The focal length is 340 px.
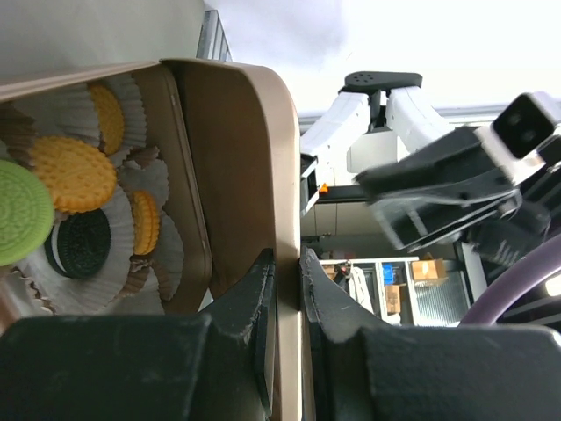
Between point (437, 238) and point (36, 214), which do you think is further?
point (437, 238)

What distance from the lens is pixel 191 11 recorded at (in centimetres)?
48.4

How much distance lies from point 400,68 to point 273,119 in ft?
2.14

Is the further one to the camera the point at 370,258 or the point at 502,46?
the point at 370,258

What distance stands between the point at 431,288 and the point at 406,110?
339.6cm

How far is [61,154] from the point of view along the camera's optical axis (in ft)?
0.63

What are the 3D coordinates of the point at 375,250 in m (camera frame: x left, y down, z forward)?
(-1.127, 0.481, 4.063)

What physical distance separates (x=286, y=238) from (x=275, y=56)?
599 mm

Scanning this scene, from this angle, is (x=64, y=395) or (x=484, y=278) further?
(x=484, y=278)

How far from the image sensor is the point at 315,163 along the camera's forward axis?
18.03 inches

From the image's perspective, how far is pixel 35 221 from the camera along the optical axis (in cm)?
16.1

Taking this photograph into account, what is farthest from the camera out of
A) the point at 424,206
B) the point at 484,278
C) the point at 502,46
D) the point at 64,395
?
the point at 484,278

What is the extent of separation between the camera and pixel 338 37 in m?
0.61

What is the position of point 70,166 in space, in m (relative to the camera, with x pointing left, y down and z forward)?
(0.119, -0.025, 0.195)

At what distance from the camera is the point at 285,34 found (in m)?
0.60

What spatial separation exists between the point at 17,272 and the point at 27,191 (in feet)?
0.16

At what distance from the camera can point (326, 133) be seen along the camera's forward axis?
1.651 feet

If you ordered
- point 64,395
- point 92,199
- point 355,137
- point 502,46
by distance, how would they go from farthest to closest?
point 502,46 → point 355,137 → point 92,199 → point 64,395

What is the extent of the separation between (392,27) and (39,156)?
599 mm

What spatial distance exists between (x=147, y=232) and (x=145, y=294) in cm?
5.2

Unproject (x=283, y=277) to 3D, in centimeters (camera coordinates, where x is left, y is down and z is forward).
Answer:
(-0.1, 2.6, 13.3)

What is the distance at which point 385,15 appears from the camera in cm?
57.1

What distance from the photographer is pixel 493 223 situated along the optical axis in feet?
1.06
